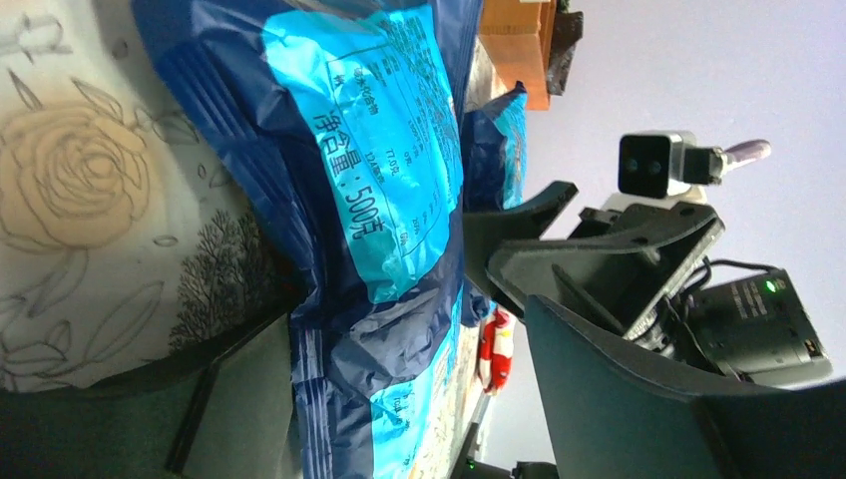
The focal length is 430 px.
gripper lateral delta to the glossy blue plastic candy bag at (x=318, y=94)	left 0.023 meters
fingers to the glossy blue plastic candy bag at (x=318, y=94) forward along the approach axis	0.011 meters
